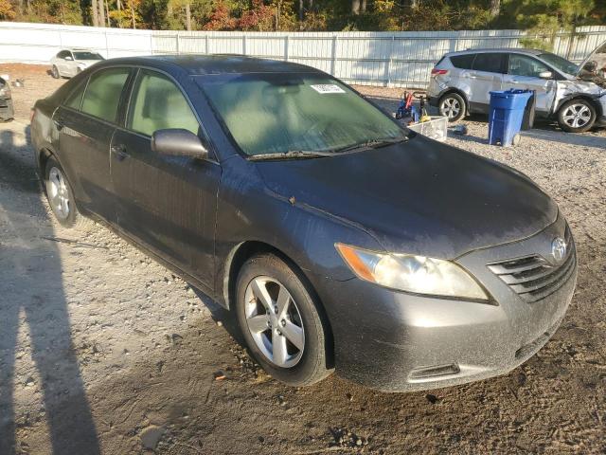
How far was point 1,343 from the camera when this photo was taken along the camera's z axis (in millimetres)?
3010

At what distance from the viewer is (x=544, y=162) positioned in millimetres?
7812

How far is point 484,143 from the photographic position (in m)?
9.31

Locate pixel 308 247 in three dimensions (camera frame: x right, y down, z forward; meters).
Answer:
(0.02, 0.10, 2.31)

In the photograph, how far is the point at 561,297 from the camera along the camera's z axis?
247 centimetres

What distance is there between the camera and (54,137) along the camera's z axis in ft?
14.7

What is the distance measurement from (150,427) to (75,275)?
76.2 inches

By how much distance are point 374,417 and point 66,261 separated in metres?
2.95

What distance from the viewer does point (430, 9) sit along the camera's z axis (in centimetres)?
2747

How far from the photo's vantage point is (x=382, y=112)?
3.87 m

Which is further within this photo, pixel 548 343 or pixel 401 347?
pixel 548 343

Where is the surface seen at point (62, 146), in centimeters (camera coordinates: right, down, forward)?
(-213, -72, 433)

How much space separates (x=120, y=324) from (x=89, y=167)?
55.6 inches

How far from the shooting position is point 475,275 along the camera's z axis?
218 centimetres

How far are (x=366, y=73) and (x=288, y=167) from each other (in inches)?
772

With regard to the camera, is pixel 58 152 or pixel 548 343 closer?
pixel 548 343

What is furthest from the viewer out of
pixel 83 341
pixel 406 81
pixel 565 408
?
pixel 406 81

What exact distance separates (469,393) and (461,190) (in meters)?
1.11

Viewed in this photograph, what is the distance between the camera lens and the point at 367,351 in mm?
2227

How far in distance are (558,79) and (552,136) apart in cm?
127

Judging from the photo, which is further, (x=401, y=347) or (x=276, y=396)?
(x=276, y=396)

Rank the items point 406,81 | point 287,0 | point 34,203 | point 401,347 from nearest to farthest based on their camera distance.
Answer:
point 401,347 → point 34,203 → point 406,81 → point 287,0

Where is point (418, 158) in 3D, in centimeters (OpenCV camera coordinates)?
(73, -44, 310)
